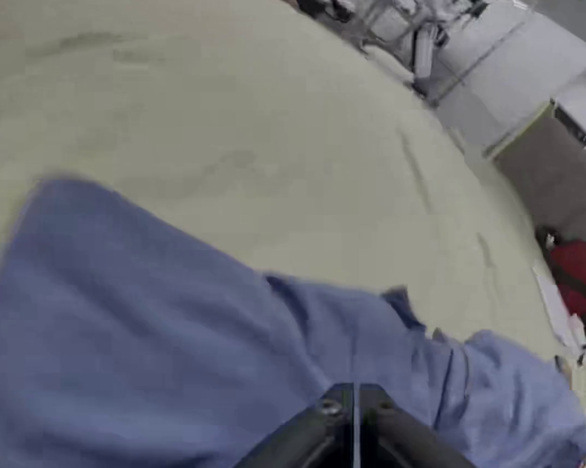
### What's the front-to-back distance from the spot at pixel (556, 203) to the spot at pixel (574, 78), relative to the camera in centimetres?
86 centimeters.

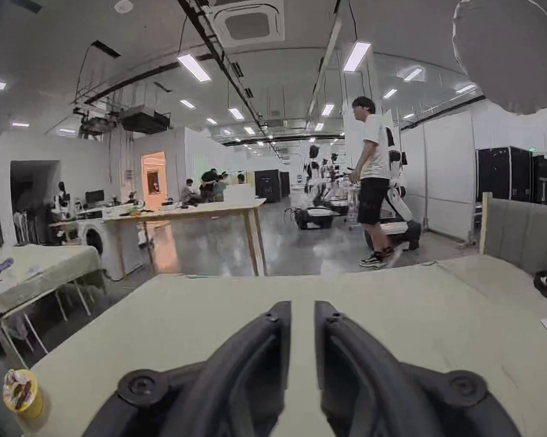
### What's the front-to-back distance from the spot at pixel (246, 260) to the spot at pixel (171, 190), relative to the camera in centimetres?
392 centimeters.

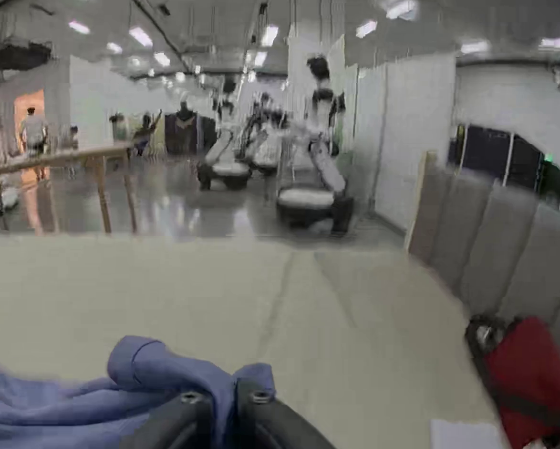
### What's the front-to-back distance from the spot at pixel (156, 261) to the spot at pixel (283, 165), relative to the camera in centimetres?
366 centimeters.

